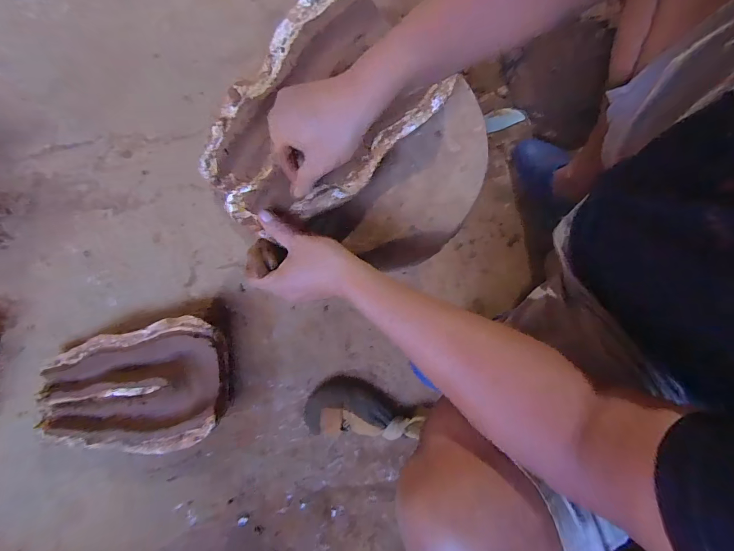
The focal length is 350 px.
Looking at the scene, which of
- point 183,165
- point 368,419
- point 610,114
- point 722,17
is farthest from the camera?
point 183,165

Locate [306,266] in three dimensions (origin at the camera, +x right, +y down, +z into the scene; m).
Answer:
(-0.063, -0.009, 0.364)

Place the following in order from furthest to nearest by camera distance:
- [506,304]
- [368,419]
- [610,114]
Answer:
[506,304], [368,419], [610,114]

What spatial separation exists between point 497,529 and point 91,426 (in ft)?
2.31

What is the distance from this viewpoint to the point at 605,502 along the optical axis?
0.21 metres

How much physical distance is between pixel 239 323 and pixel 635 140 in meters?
0.70

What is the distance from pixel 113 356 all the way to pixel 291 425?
1.170 ft

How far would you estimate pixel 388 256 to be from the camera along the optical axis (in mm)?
458

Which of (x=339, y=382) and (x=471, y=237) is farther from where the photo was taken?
(x=471, y=237)

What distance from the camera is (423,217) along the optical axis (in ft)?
1.52

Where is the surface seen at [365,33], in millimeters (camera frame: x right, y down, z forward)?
(-2, -344, 490)

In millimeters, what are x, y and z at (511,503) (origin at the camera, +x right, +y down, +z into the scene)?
(107, 168, 255)

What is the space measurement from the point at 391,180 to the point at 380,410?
421 millimetres

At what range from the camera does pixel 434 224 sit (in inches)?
18.34

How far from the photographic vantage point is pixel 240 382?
2.219ft

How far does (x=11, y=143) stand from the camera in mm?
817

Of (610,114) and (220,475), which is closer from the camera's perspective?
(610,114)

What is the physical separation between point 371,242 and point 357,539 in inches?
21.24

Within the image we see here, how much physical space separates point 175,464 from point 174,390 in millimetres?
150

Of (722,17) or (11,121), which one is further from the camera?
(11,121)

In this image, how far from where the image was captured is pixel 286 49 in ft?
1.51

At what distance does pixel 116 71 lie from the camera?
863 mm

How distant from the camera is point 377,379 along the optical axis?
689mm
